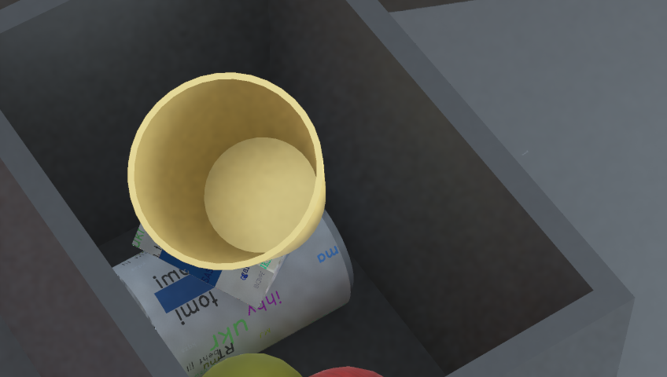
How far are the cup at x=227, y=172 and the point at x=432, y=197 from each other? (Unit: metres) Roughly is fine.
About 0.10 m apart.
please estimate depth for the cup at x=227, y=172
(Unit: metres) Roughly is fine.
About 1.04 m.
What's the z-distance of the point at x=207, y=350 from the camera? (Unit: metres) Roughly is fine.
Maybe 1.10 m.
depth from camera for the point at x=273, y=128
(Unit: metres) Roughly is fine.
About 1.02 m from the camera.
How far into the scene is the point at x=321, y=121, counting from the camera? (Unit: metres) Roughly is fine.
Maybe 1.14 m.
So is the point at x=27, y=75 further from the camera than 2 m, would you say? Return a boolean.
False
